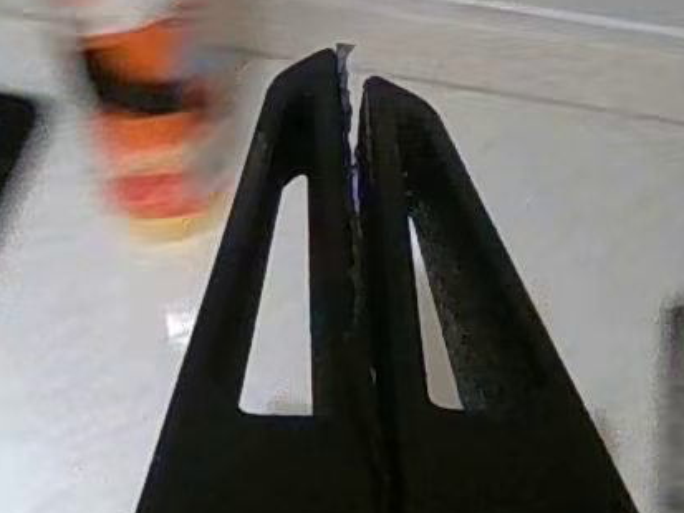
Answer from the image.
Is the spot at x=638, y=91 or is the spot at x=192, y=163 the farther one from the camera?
spot at x=638, y=91
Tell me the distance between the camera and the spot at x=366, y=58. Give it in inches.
20.9
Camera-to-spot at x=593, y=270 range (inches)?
18.4
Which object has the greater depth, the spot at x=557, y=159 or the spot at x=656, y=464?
spot at x=557, y=159
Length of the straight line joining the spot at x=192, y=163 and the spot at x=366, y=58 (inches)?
5.3
